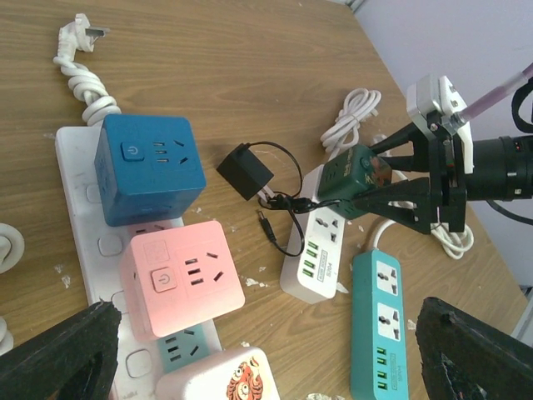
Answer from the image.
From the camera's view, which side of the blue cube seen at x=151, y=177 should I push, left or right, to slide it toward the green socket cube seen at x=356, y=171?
Left.
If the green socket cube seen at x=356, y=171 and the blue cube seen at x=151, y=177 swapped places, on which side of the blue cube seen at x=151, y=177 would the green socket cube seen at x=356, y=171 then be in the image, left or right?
Left.
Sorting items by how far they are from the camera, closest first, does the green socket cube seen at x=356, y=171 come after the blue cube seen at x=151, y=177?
Yes.
